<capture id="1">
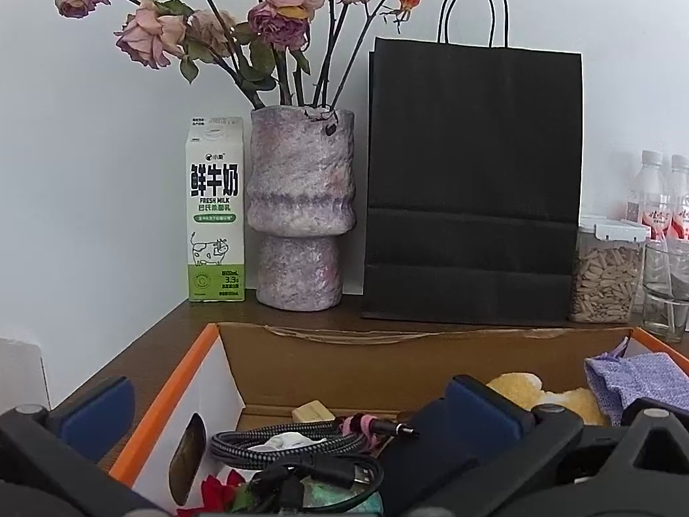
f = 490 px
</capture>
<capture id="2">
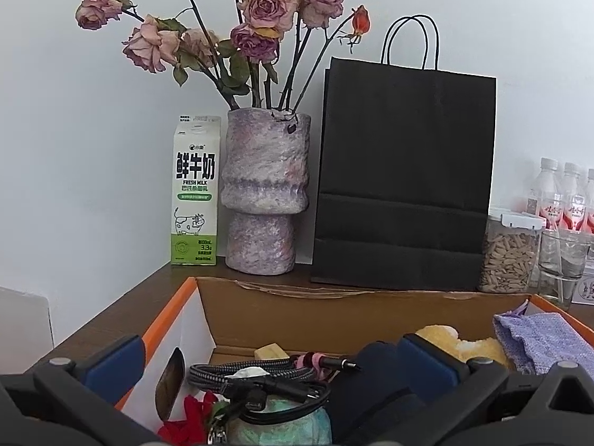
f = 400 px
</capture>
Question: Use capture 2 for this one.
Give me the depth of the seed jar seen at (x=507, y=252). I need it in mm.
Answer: 527 millimeters.

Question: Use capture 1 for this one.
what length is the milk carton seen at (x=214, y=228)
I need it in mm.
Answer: 233 millimeters.

